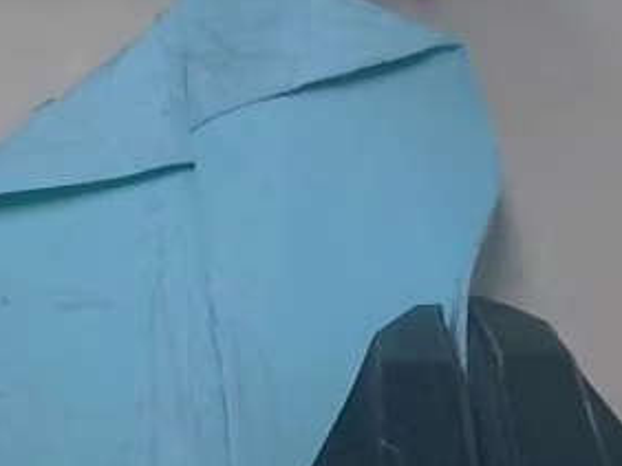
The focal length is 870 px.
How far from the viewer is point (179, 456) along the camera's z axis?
9.8 centimetres

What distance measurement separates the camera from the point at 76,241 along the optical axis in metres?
0.120

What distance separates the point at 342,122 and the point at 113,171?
0.034 meters

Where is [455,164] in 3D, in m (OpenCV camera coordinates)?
(0.020, -0.009, 0.118)

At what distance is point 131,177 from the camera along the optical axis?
0.412ft

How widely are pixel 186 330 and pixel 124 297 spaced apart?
0.40 inches

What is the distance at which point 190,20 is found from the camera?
0.472 feet

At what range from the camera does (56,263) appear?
0.385ft

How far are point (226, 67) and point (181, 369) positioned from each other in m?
0.052

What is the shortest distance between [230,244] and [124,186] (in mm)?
20

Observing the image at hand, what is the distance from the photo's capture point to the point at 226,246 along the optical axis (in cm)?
11.5

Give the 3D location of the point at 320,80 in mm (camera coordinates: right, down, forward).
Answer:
(2, -23, 132)

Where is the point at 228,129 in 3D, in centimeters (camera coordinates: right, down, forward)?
(-1.2, -1.5, 12.8)

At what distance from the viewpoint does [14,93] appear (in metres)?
0.144

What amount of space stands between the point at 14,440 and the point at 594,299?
0.071 m

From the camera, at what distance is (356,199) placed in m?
0.117

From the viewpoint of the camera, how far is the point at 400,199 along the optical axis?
11.6 cm

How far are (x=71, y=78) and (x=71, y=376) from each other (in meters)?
0.060
